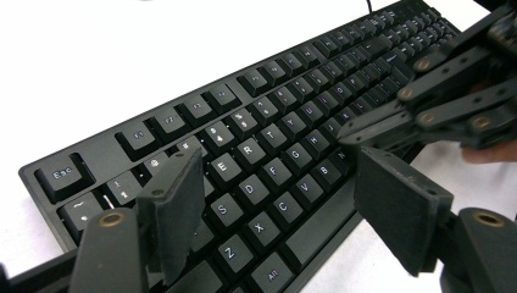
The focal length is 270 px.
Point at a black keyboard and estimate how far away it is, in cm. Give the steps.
Pixel: (262, 119)
Opposite edges: (227, 75), (314, 273)
Size in pixels = sqrt((314 - 227)**2 + (273 - 75)**2) = 216 px
True size ~ 13.3 cm
Depth = focal length * true size / size in pixels = 270 * 13.3 / 216 = 16.6 cm
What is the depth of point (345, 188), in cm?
16.5
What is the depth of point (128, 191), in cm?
12.7
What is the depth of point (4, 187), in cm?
13.2
